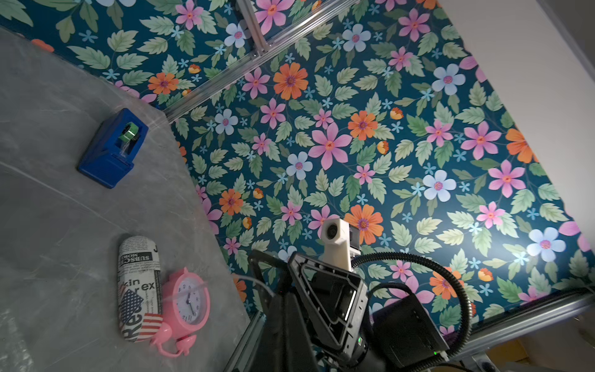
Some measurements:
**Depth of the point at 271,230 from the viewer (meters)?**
0.690

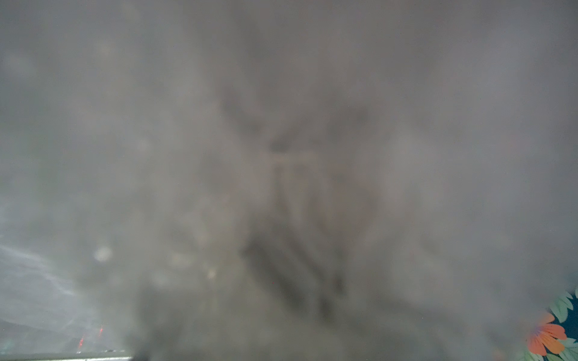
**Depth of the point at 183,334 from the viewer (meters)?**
0.153

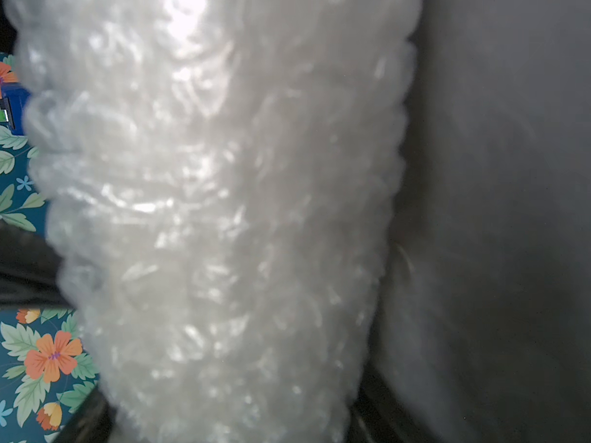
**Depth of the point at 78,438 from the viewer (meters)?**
0.066

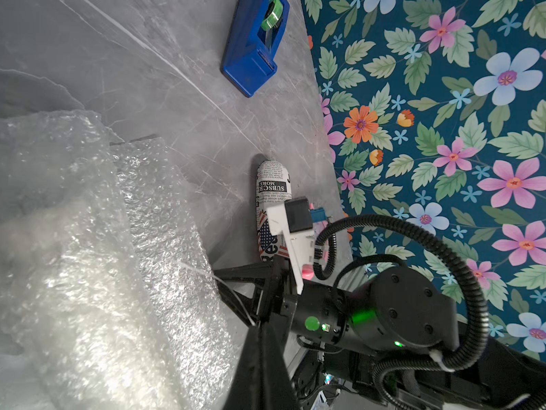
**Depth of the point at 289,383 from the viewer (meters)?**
0.067

